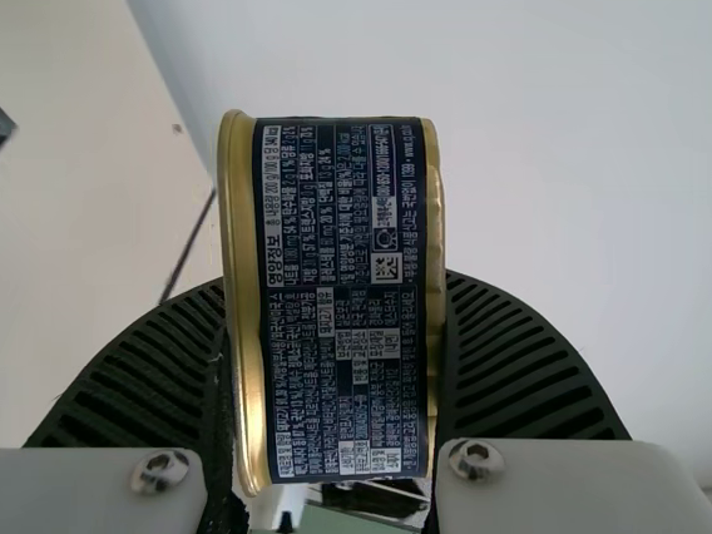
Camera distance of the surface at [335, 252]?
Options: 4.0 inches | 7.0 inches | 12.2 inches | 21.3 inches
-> 4.0 inches
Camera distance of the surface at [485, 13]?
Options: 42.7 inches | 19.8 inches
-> 19.8 inches
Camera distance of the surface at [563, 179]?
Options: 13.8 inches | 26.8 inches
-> 26.8 inches
